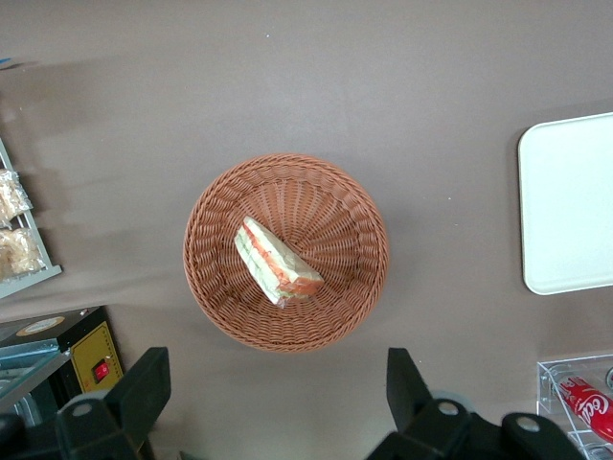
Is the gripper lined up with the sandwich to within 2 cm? nope
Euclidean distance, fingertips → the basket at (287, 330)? 42.1 cm
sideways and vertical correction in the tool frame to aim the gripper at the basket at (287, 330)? left 1.8 cm, then down 16.1 cm
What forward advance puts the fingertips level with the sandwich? 31.6 cm
